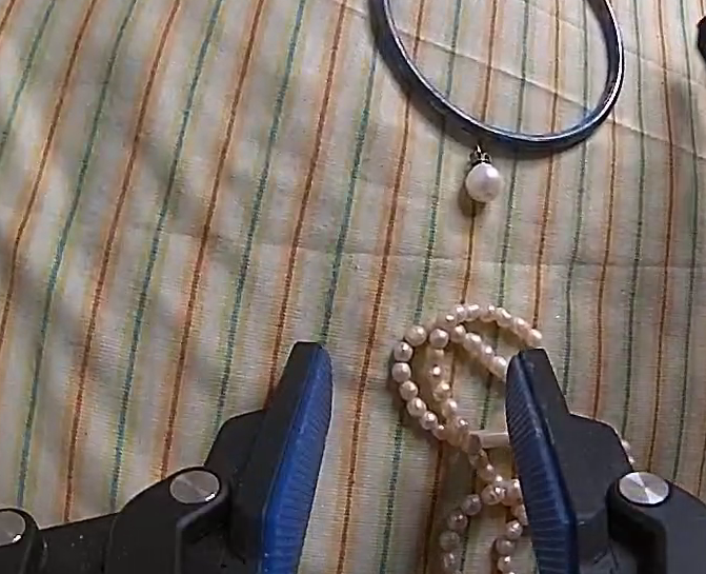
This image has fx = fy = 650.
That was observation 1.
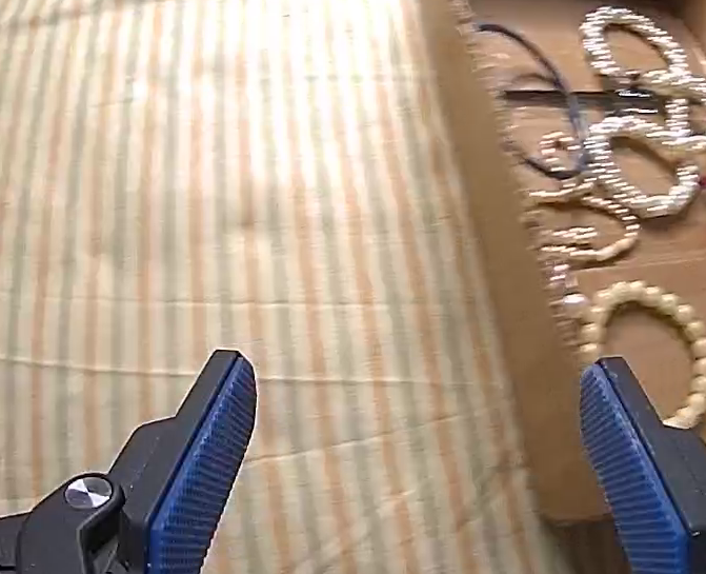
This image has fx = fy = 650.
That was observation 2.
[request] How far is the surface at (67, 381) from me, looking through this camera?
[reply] ~19.4 cm
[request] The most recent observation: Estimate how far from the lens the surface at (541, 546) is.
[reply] ~19.6 cm
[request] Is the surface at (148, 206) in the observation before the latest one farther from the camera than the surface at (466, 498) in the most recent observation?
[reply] no
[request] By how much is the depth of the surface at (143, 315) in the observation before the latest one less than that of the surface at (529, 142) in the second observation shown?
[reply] 13.3 cm
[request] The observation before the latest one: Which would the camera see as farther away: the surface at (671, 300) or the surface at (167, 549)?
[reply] the surface at (671, 300)
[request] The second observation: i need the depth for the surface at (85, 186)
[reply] ~22.1 cm
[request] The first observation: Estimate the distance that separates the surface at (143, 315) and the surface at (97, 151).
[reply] ~3.3 cm
